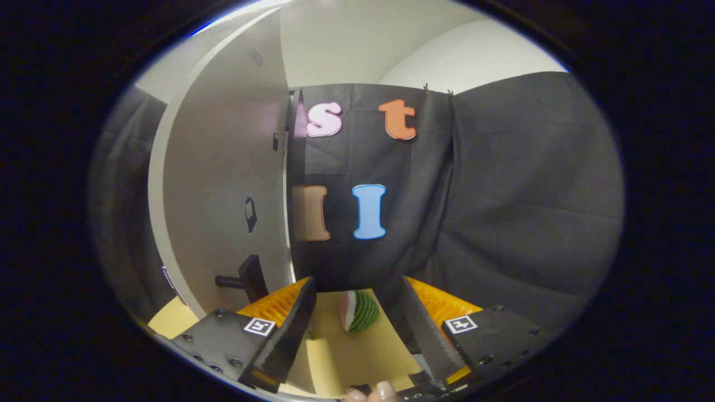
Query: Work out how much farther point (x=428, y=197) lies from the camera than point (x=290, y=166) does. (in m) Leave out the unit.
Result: 0.494
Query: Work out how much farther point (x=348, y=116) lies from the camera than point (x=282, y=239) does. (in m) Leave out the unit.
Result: 0.448
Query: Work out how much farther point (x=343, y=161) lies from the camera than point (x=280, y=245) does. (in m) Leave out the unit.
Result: 0.510
